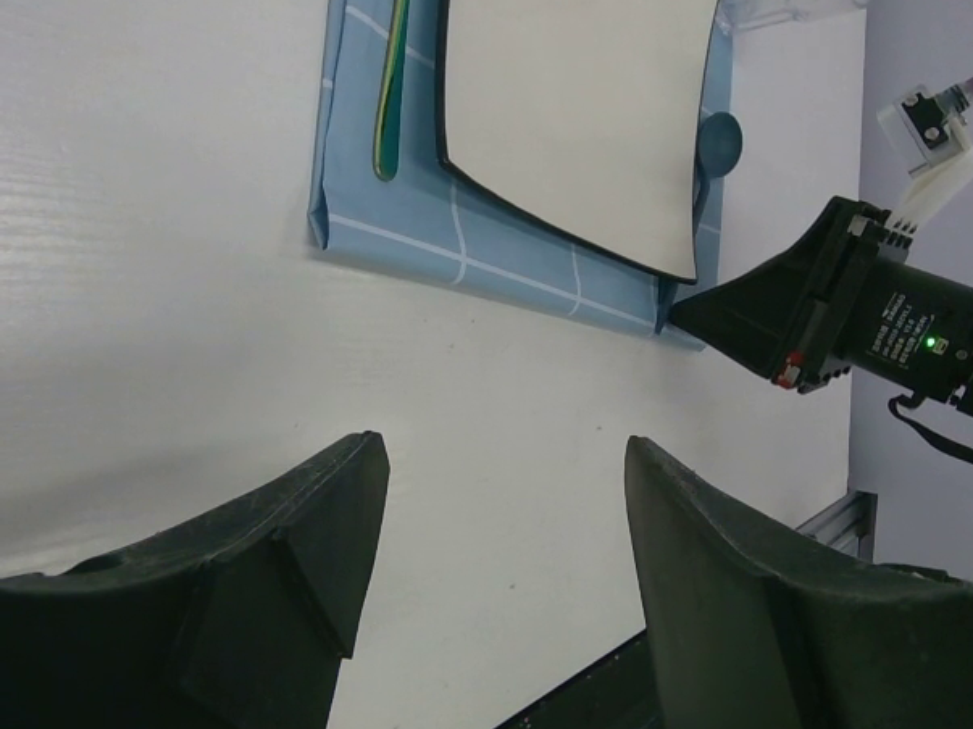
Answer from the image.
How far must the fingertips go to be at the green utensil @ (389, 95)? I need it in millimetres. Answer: My estimate: 167 mm.
